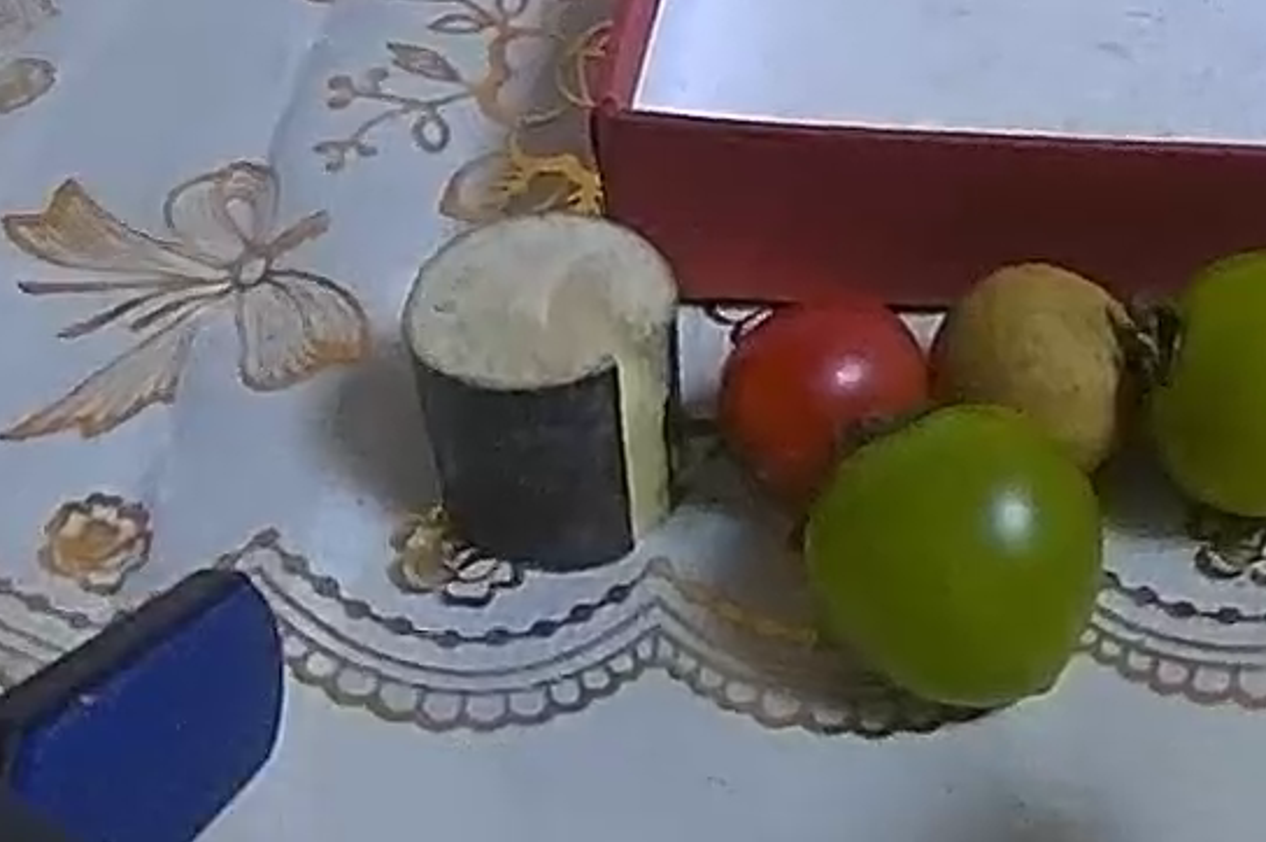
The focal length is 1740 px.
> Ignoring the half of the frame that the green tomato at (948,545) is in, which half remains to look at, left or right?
left
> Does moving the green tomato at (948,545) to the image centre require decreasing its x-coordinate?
yes
